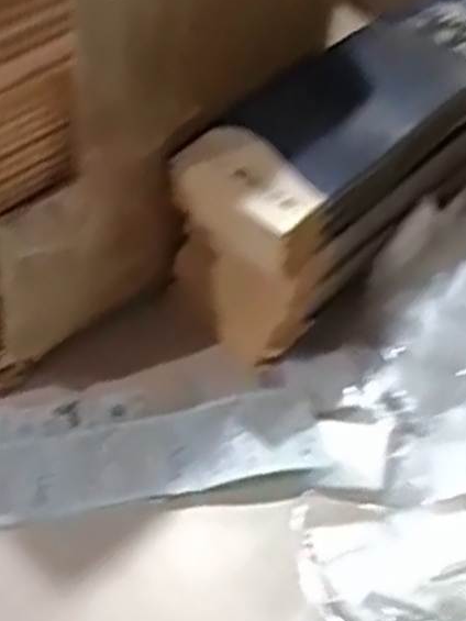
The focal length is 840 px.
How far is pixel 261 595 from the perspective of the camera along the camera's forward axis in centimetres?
40.3

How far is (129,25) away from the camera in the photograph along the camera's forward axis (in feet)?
1.20

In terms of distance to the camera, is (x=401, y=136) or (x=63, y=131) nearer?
(x=63, y=131)

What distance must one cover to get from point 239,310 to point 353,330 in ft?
0.26

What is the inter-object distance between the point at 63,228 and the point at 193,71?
0.10m

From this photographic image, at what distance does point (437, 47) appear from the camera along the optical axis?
486 mm

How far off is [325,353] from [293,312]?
5.7cm

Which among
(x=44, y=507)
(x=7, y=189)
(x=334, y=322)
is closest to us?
(x=7, y=189)

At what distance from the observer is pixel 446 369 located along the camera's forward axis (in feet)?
1.56

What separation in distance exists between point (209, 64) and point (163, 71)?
0.03m

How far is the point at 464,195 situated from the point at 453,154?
4.2cm

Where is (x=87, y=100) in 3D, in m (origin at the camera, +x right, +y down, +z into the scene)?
(-0.064, -0.092, 0.370)

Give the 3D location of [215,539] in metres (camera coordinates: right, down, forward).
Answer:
(-0.009, 0.118, 0.425)

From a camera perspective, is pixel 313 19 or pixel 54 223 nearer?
pixel 54 223

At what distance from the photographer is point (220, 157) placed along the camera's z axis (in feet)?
1.40

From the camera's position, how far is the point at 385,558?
0.41 meters

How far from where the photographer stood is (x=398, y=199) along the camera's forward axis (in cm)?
47.5

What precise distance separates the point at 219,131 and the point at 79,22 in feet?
0.38

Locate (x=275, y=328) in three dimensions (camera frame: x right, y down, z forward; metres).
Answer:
(0.023, 0.010, 0.458)

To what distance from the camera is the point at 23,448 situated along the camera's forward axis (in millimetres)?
456

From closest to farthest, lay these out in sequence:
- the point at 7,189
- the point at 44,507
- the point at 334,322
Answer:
the point at 7,189, the point at 44,507, the point at 334,322

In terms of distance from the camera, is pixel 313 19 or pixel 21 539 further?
pixel 313 19

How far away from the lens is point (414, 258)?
0.52 m
